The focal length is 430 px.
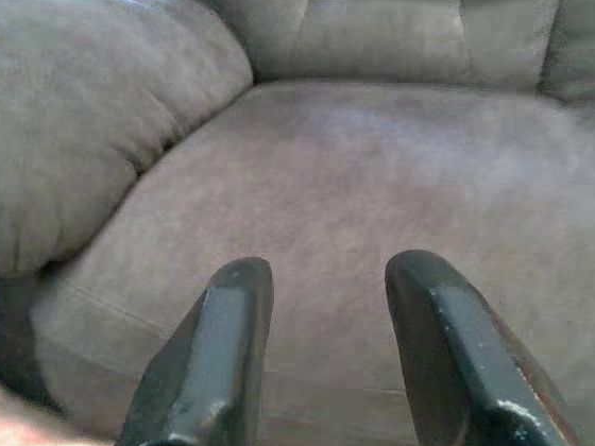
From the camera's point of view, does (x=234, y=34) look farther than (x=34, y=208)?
Yes

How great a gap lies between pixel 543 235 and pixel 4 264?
1.211 feet

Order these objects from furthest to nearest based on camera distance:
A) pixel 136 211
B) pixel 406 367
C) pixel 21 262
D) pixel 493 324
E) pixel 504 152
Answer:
1. pixel 504 152
2. pixel 136 211
3. pixel 21 262
4. pixel 406 367
5. pixel 493 324

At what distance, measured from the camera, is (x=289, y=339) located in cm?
28.0

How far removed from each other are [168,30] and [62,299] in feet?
1.146

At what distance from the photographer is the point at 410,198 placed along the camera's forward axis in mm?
341

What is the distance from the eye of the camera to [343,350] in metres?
0.277

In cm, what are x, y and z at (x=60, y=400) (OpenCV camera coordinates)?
(-18.3, 13.7, 32.6)

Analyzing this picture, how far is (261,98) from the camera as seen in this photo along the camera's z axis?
542 millimetres

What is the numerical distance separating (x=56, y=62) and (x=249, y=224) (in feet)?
0.643

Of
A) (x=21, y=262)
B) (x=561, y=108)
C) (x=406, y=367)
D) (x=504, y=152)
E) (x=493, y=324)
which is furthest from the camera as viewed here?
(x=561, y=108)

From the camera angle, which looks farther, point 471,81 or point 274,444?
point 471,81

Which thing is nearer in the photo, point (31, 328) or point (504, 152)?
point (31, 328)

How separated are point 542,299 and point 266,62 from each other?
0.518 m

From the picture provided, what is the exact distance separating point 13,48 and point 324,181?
0.825 ft

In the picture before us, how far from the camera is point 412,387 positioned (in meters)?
0.083

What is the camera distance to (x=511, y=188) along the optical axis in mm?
357

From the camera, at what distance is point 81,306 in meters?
0.294

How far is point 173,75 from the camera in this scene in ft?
1.518

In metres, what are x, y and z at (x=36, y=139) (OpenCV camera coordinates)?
(-0.174, -0.056, 0.285)

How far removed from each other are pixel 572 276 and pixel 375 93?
13.51 inches

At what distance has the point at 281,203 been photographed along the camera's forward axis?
1.106ft

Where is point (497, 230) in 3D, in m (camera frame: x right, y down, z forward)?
(0.148, 0.006, 0.319)
